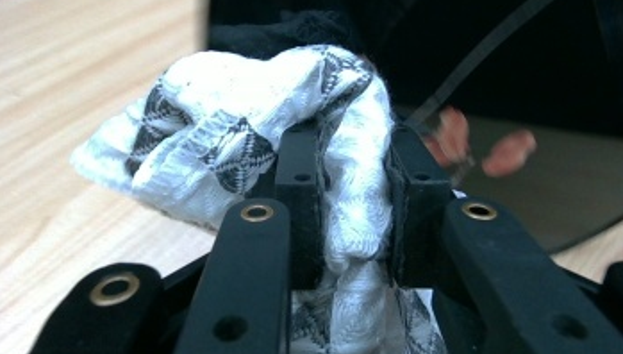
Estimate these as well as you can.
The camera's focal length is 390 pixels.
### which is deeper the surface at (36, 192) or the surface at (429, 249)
the surface at (36, 192)

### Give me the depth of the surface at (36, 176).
22.6 cm

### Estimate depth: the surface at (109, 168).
10.0 cm

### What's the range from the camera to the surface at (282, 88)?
9.1 cm

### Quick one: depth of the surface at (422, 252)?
8.3 cm

